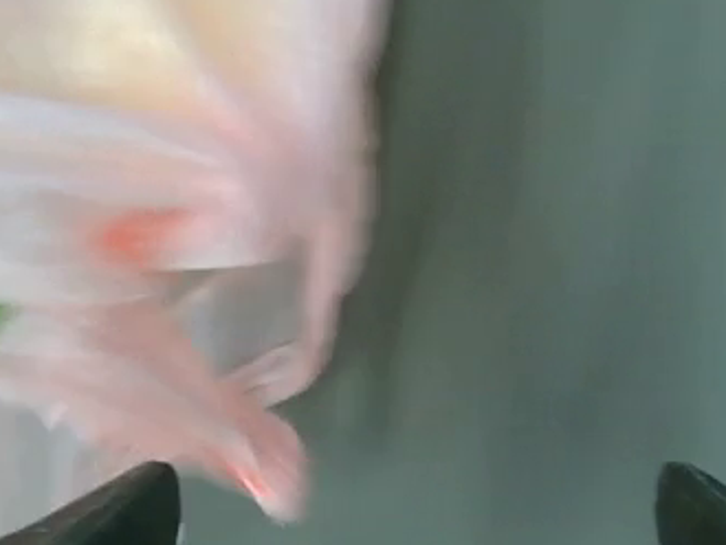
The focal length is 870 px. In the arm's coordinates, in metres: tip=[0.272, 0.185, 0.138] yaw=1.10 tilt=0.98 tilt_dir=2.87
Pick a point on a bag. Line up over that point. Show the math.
Bag: at (133, 16)
Going straight down, the gripper lands at: (539, 459)
Error right in the image: about -0.089 m
Error up in the image: about 0.115 m
Image right, in the arm's axes = (cos(yaw), sin(yaw)) = (cos(1.10), sin(1.10)) = (0.454, 0.891)
Image up, in the arm's axes = (-sin(yaw), cos(yaw)) = (-0.891, 0.454)
Move = error right * image right + error up * image up = -0.089 * (0.454, 0.891) + 0.115 * (-0.891, 0.454) = (-0.143, -0.027) m
Target = tip + move = (0.272, 0.185) + (-0.143, -0.027) = (0.129, 0.158) m
Distance to move = sqrt((-0.143)^2 + (-0.027)^2) = 0.146 m
Already lined up (within 0.02 m)? 0.146 >= 0.02, so no
